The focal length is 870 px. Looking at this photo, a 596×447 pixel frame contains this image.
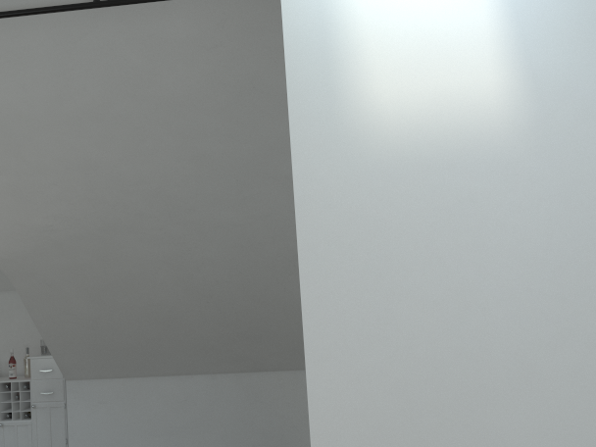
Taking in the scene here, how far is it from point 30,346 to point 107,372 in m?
1.41

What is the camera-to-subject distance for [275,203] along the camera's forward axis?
678cm

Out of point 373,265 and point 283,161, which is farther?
point 283,161

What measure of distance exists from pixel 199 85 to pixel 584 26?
2.87 meters

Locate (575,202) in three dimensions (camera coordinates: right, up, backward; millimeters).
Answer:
(1108, 86, -3605)

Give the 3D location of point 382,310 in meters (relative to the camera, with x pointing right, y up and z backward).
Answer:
(0.34, -0.36, -3.62)

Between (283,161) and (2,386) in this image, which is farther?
(2,386)

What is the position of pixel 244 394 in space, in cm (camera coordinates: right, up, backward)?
(-54, -171, -869)

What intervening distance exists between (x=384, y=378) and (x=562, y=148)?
1.18 metres

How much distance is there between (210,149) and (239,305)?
1.97m

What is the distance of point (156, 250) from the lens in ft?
23.6

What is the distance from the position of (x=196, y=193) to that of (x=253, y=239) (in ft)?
2.32

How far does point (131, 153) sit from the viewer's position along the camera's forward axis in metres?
6.33

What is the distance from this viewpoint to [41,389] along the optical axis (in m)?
9.01

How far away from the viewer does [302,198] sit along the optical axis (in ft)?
12.0

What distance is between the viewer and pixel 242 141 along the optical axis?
6.27 meters

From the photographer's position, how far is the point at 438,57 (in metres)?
3.68

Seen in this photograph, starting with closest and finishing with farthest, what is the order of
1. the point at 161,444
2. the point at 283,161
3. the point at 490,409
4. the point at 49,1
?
the point at 490,409, the point at 49,1, the point at 283,161, the point at 161,444

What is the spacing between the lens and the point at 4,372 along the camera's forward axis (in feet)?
31.4

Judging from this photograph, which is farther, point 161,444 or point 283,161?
point 161,444

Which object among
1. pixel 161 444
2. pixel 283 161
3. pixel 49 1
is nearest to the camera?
pixel 49 1

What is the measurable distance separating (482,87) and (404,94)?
32 cm

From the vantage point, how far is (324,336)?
3624mm
